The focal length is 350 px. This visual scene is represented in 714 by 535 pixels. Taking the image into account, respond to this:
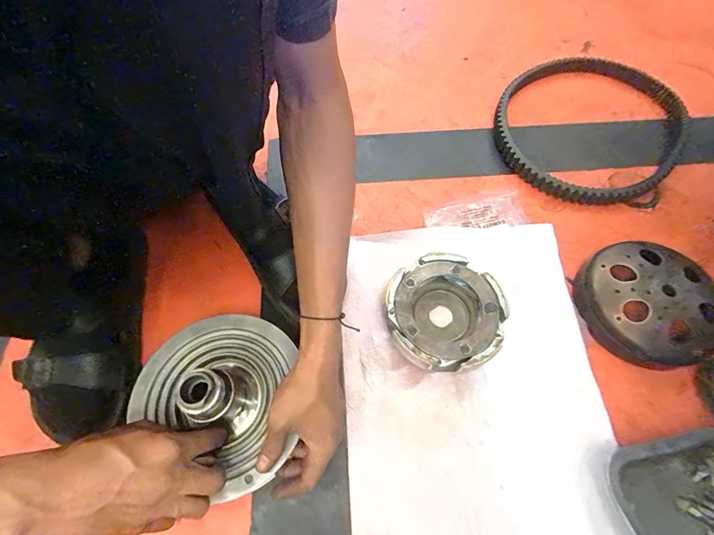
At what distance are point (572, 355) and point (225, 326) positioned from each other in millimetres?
400

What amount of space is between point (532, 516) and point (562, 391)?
0.13 metres

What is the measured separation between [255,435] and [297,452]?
0.156 ft

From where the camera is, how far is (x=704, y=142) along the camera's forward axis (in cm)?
58.2

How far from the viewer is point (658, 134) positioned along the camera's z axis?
2.061 feet

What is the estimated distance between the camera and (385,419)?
392 mm

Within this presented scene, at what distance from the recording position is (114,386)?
15.30 inches

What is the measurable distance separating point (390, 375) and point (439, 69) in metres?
0.59

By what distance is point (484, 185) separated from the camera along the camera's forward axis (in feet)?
1.78

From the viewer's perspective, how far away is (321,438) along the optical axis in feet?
1.04

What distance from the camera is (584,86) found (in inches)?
25.80

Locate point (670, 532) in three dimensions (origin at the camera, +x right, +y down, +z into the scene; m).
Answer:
(0.296, 0.251, 0.334)

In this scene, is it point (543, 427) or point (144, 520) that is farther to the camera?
point (543, 427)

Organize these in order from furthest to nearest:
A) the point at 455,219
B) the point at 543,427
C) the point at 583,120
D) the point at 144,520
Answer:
the point at 583,120
the point at 455,219
the point at 543,427
the point at 144,520

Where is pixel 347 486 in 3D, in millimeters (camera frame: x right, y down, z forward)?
(-10, 224, 361)

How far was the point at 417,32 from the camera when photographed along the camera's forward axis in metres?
0.73

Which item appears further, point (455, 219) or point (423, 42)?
point (423, 42)

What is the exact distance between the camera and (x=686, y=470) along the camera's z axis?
0.37 m

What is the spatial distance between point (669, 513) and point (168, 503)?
1.512 feet

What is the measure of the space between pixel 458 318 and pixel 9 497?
1.377ft

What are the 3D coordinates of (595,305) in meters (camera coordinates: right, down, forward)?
(0.289, 0.047, 0.428)

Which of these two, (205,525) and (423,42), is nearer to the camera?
(205,525)

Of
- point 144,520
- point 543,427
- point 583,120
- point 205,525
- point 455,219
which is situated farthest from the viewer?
point 583,120
